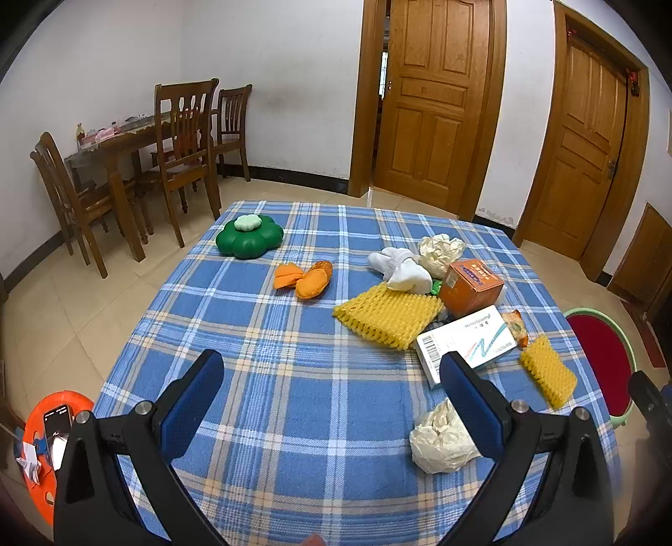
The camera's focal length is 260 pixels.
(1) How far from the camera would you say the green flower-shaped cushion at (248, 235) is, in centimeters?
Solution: Around 32.9 centimeters.
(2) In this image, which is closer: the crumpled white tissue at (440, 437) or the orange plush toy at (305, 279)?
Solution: The crumpled white tissue.
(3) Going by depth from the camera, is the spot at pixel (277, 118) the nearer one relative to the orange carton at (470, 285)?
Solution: nope
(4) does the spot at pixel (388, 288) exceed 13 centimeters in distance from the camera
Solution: yep
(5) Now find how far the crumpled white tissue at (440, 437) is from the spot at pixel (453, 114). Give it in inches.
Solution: Looks like 80.5 inches.
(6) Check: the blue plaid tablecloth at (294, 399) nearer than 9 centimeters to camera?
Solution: nope
